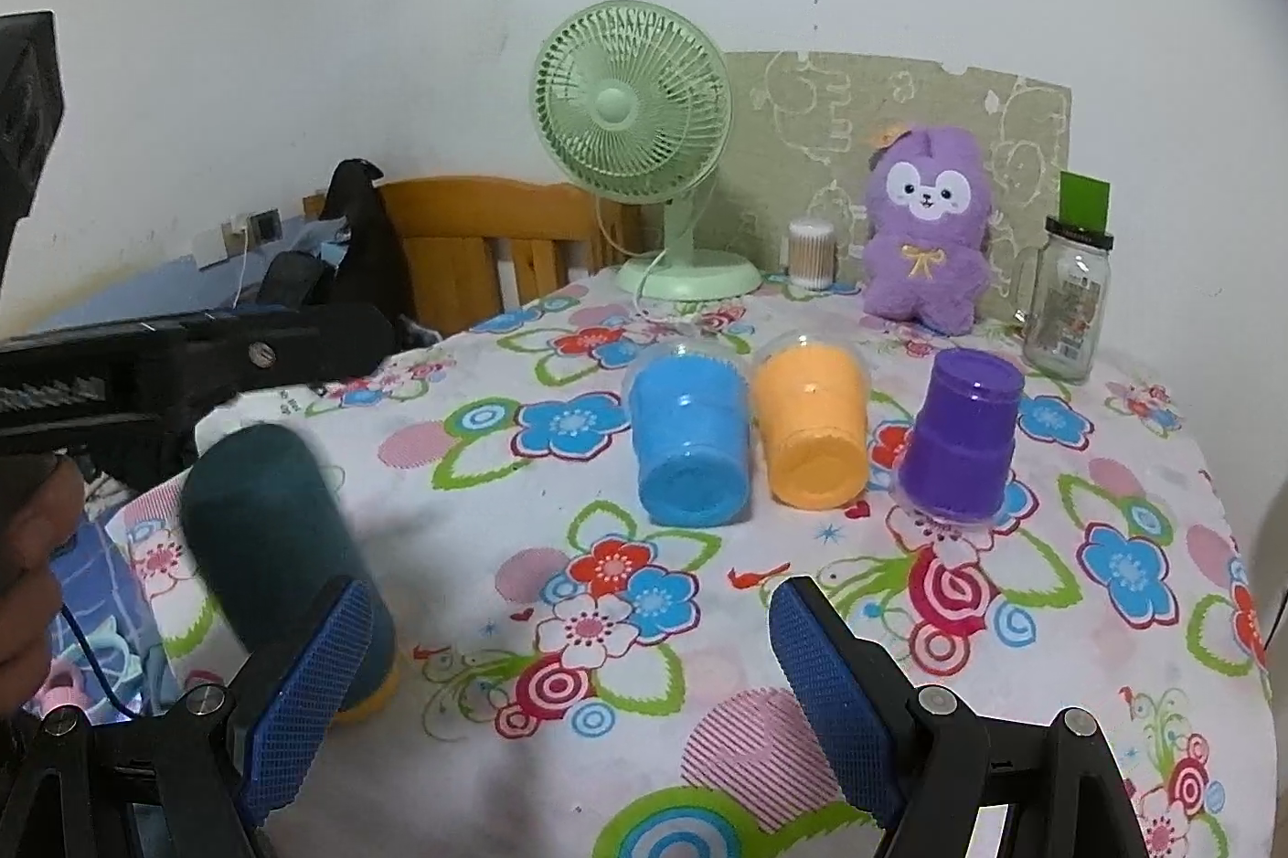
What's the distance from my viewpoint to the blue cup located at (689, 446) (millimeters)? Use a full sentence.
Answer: The camera is separated from the blue cup located at (689, 446) by 254 millimeters.
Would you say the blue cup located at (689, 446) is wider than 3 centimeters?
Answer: Yes
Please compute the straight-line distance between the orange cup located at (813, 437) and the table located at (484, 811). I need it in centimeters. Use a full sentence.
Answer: The Euclidean distance from the orange cup located at (813, 437) to the table located at (484, 811) measures 21.5 centimeters.
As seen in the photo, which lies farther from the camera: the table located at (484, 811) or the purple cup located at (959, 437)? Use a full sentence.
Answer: Looking at the table located at (484, 811) and the purple cup located at (959, 437), the one further back is the purple cup.
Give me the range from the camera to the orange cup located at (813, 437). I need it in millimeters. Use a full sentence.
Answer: Looking through the camera, the orange cup located at (813, 437) is about 253 millimeters away.
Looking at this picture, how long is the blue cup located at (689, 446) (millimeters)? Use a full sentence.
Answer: A ruler laid along the blue cup located at (689, 446) would read about 92 millimeters.
